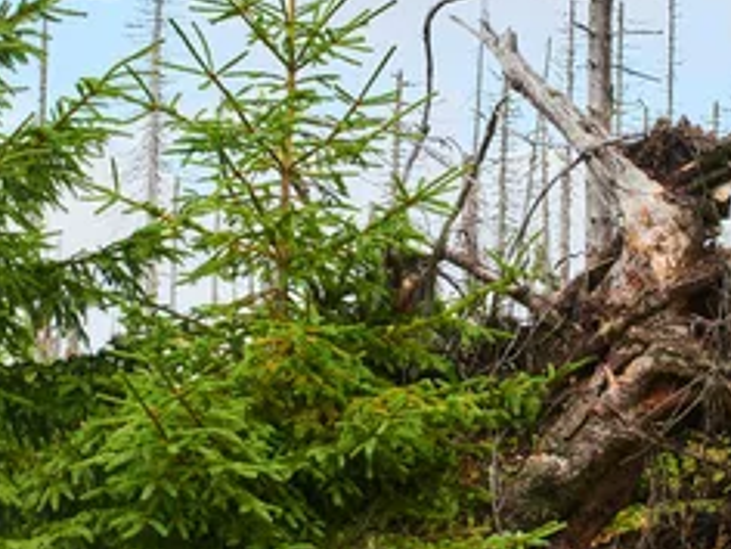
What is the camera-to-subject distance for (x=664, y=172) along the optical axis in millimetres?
7963

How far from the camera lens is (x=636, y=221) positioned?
7.72 metres

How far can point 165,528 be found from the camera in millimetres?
6681

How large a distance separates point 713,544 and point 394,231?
243 centimetres

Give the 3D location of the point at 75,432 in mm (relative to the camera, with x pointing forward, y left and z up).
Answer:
(7018, 1394, -762)

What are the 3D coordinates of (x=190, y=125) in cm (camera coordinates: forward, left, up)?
(724, 88, 75)

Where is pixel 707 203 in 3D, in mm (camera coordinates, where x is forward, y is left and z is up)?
(7726, -1873, 389)

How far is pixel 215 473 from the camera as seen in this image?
21.4 ft

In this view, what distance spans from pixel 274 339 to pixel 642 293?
1.99 metres

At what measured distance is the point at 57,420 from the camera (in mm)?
7644

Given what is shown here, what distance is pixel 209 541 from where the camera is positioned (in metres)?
7.18

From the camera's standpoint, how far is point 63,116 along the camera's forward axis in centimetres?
724

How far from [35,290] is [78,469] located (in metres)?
1.02

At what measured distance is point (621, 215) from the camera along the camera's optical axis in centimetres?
786

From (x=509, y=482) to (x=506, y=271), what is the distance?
1131 mm

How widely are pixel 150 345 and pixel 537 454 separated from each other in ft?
6.86

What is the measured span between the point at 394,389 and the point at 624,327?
1.43 metres

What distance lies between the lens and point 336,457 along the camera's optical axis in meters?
7.05
